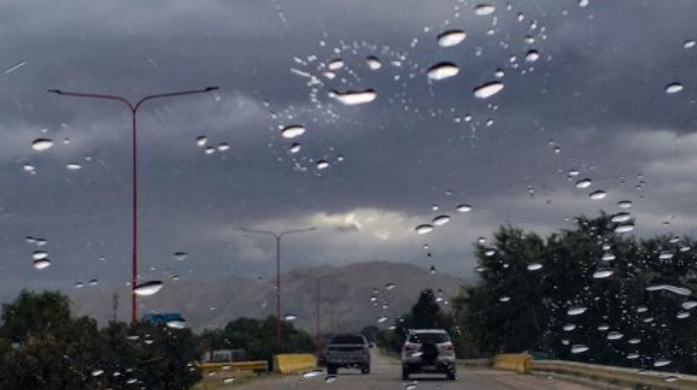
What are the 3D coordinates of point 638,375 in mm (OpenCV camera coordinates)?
(6515, 4059, 26590)

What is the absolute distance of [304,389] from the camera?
32459mm

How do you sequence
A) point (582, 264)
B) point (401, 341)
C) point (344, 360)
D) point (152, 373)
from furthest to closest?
point (344, 360), point (401, 341), point (152, 373), point (582, 264)

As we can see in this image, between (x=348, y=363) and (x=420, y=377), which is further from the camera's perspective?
(x=348, y=363)

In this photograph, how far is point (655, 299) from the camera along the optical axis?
20808 mm

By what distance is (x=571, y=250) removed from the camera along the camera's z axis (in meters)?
19.1

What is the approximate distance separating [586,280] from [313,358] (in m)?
52.9

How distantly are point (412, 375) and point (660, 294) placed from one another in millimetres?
22669

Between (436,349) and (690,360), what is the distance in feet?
47.9

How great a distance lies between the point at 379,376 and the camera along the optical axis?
141ft

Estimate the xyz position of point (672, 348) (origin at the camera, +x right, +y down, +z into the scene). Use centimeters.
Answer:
(602, 285, 2200)

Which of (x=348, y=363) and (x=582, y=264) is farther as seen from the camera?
(x=348, y=363)

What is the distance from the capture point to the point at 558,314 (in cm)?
2000

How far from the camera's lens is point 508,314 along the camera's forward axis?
2183 cm

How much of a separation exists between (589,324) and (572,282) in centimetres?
158

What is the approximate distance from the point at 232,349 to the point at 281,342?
1462 cm

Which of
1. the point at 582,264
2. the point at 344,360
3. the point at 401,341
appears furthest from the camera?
the point at 344,360

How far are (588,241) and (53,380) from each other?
12.7 m

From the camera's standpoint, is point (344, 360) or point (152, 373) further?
point (344, 360)

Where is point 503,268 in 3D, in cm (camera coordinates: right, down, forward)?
(251, 120, 1911)

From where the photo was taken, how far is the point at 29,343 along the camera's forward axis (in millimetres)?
25660

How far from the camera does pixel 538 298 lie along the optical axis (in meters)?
19.8

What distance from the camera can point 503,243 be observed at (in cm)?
1914
